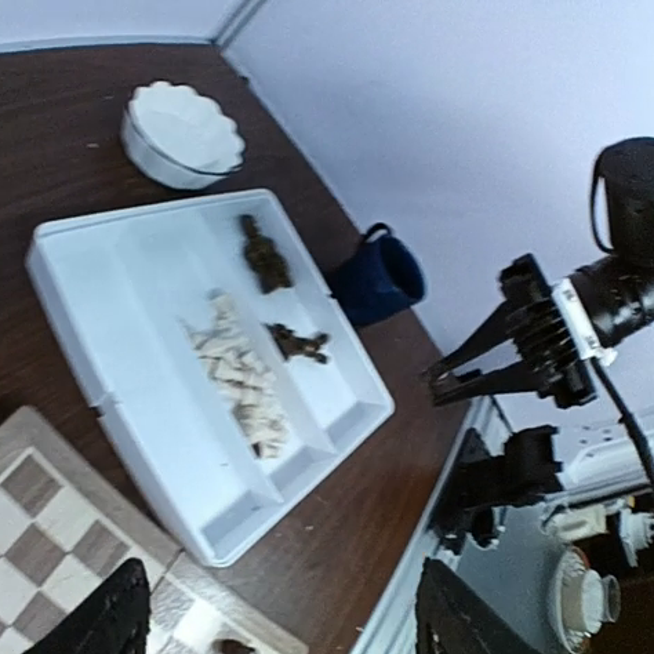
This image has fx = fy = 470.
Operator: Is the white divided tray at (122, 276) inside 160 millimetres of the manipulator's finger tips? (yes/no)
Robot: no
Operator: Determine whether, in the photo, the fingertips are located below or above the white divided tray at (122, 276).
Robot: below
